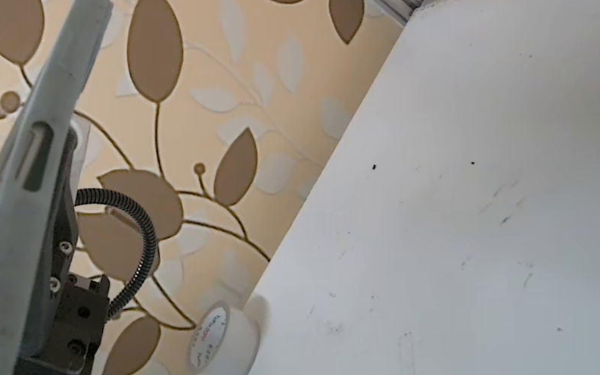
### what is distance of the spot at pixel (357, 191) to the camera
[cm] Just the number.
63.8

### How far apart, point to point, are the spot at pixel (592, 348) and the spot at pixel (363, 1)? [cm] Just the number.
60.2

### I'm wondering how far the spot at pixel (28, 17) is from the spot at pixel (130, 17). [cm] Just the number.
14.0

